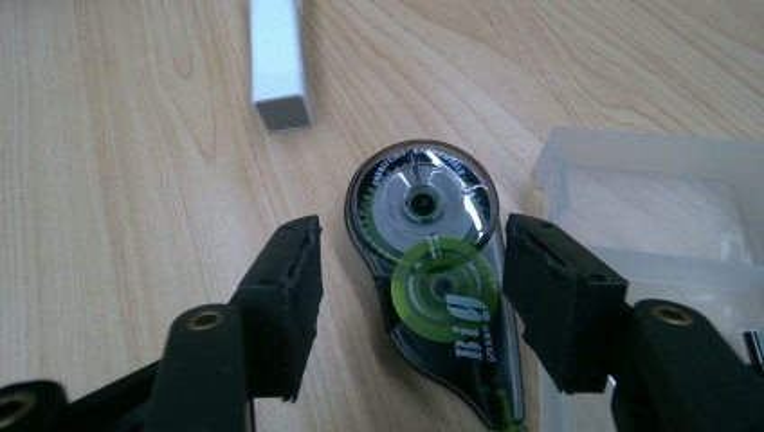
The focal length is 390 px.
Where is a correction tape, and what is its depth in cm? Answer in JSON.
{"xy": [422, 202], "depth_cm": 12.6}
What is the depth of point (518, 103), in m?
0.158
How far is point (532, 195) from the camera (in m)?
0.139
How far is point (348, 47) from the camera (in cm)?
17.6
